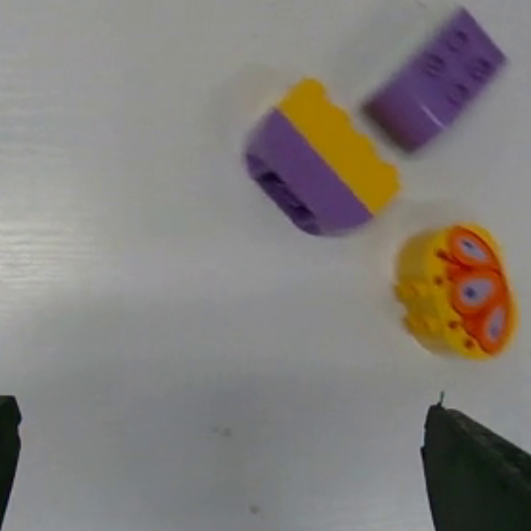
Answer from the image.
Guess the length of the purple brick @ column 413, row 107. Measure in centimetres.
6 cm
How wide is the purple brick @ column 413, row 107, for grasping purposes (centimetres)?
3 cm
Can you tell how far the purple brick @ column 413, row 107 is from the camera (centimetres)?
32 cm
